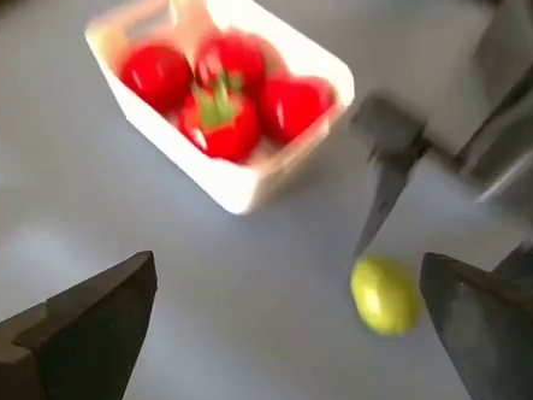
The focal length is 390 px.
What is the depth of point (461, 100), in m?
0.434
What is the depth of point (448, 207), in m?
0.361
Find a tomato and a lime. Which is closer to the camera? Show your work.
Tomato: pixel (295, 99), depth: about 32.0 cm
Lime: pixel (384, 289), depth: about 27.9 cm
Comparison: 27.9 < 32.0
Answer: lime
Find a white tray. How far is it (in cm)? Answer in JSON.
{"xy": [188, 9], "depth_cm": 37.6}
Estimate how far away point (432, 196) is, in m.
0.366
